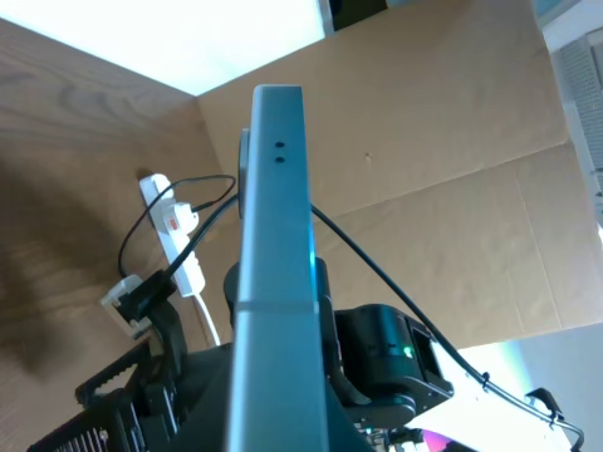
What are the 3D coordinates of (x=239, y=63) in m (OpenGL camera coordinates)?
(-0.146, 0.376, -0.933)

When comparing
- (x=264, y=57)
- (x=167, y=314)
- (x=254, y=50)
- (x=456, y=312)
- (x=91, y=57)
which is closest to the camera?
(x=167, y=314)

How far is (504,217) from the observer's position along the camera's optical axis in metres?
0.982

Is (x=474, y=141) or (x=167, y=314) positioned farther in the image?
(x=474, y=141)

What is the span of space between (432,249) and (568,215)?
0.963ft

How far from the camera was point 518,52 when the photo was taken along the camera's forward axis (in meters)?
0.909

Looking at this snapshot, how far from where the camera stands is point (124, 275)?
0.525 meters

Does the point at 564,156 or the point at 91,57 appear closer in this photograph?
the point at 91,57

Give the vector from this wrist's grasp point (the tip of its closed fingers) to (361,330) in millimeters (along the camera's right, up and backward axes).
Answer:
(55, -47, -225)

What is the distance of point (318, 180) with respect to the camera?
103.8cm

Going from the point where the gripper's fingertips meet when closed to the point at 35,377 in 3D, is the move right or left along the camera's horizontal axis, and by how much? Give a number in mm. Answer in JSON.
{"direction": "left", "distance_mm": 237}

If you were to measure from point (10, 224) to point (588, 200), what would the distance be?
1.075 metres

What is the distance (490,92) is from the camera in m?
0.934

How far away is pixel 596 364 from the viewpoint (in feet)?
11.658

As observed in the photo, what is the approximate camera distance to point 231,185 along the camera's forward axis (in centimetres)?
107.0

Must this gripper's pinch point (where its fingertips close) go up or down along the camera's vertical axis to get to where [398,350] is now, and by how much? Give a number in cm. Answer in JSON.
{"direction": "down", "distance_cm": 5.9}

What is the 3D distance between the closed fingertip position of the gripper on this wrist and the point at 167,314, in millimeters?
220

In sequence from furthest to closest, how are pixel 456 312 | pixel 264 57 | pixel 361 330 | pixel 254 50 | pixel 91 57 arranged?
pixel 456 312, pixel 264 57, pixel 254 50, pixel 91 57, pixel 361 330

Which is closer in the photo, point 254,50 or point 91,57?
point 91,57

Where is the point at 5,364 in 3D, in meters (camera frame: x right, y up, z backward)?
(-0.257, -0.121, -0.330)

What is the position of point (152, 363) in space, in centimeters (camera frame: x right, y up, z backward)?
(-11.0, -10.1, -29.1)

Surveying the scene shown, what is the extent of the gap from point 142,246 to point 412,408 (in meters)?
0.450

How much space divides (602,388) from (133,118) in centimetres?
427.1

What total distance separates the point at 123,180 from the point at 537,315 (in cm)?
96.0

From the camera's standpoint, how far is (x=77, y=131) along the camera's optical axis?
20.76 inches

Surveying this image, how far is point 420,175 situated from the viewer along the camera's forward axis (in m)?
0.996

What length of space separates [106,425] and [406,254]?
0.876 m
